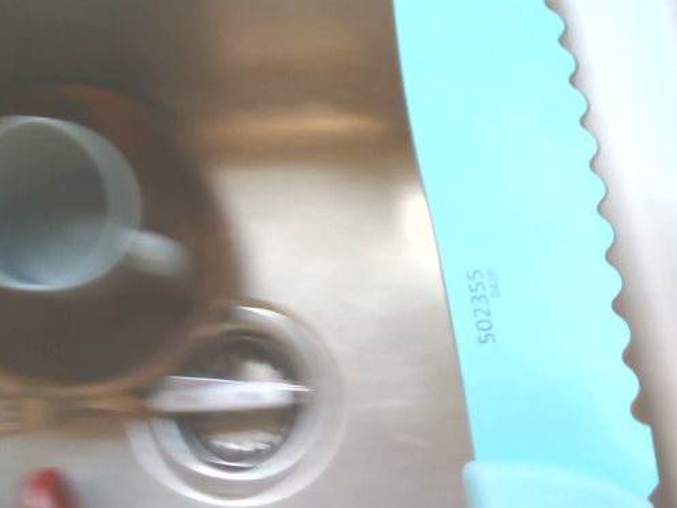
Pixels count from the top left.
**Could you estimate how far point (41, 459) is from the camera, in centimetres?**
Somewhere near 38.7 cm.

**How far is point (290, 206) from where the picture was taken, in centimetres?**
The depth is 41.1 cm.

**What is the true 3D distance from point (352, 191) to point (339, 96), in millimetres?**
48 mm or so.

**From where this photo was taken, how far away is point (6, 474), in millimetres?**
386 mm.

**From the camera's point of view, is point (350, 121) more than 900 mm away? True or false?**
false

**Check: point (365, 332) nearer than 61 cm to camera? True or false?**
true

